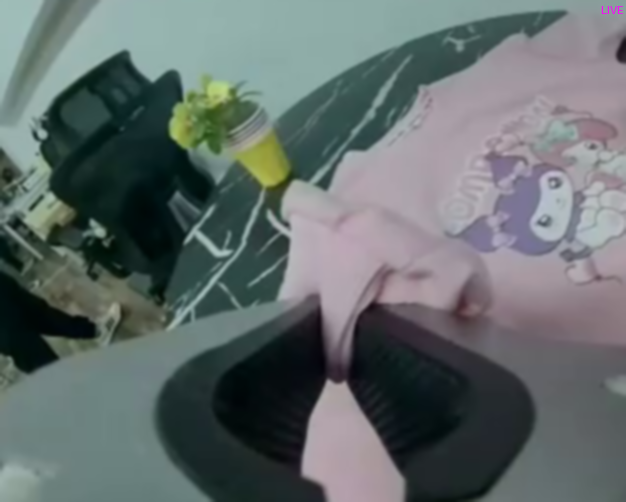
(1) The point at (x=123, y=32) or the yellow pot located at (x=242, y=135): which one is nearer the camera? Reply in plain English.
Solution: That would be the yellow pot located at (x=242, y=135).
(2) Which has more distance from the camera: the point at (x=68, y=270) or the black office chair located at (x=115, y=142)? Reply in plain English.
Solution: The point at (x=68, y=270) is farther.
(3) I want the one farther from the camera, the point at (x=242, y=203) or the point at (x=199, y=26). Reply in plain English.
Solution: That would be the point at (x=199, y=26).
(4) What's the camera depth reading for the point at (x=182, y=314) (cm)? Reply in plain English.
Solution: Looks like 34.2 cm.
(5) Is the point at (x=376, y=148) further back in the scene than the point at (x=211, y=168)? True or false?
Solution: false
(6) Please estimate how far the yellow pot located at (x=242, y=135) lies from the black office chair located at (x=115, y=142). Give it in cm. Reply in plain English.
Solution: That's roughly 57.8 cm.
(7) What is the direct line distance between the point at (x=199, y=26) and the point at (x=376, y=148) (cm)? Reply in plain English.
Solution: Just about 100.3 cm.
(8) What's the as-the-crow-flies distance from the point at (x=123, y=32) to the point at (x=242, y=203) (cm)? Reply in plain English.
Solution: Roughly 126.3 cm.
